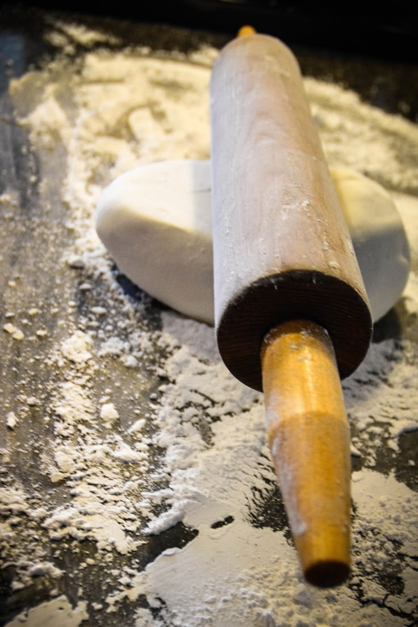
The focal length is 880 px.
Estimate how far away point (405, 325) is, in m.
0.495
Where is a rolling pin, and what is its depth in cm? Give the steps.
Position in the image: (285, 289)
Endpoints: (248, 34), (331, 583)
Apparent span = sqrt((331 - 248)^2 + (583 - 34)^2) = 555 px
True span ≈ 23.0 cm
Distance from the camera = focal length * true span / apparent span = 880 * 23.0 / 555 = 36.5 cm
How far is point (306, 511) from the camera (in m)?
0.316
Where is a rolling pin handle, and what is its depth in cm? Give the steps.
Position in the image: (310, 444)
Endpoints: (293, 322), (327, 585)
Apparent span = sqrt((327 - 293)^2 + (585 - 322)^2) = 265 px
True span ≈ 10.0 cm
Distance from the camera = focal length * true span / apparent span = 880 * 10.0 / 265 = 33.2 cm
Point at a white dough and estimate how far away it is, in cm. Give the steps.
Position in the image: (181, 235)
Endpoints: (96, 225), (406, 245)
Apparent span = sqrt((406 - 96)^2 + (245 - 225)^2) = 311 px
True span ≈ 16.6 cm
Distance from the camera = focal length * true span / apparent span = 880 * 16.6 / 311 = 47.0 cm
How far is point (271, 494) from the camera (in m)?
0.398
